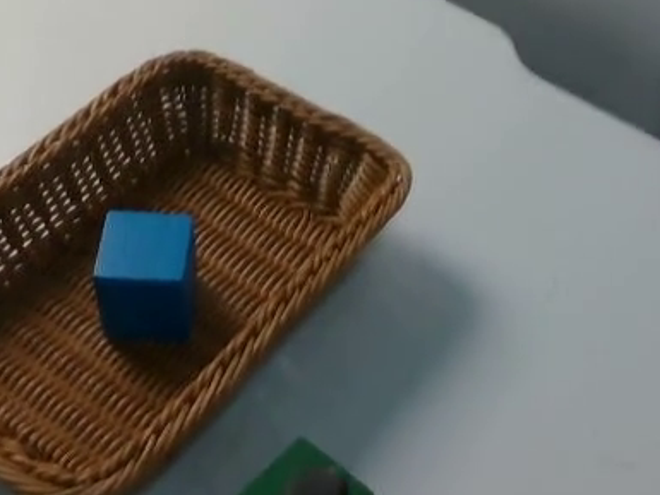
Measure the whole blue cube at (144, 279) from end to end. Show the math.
Physical size ≈ 7.2 cm
Endpoints: (144, 213), (144, 339)
Apparent size = 339 − 213 = 126 px
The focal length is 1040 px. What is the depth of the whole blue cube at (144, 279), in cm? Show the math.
Distance from the camera = focal length × physical size / apparent size = 1040 × 7.2 / 126 = 59.4 cm
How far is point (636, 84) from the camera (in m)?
0.81
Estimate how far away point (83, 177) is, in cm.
64.6
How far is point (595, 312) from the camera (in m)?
0.64
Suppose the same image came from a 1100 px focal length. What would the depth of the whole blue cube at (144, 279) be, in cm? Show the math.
Distance from the camera = focal length × physical size / apparent size = 1100 × 7.2 / 126 = 62.9 cm
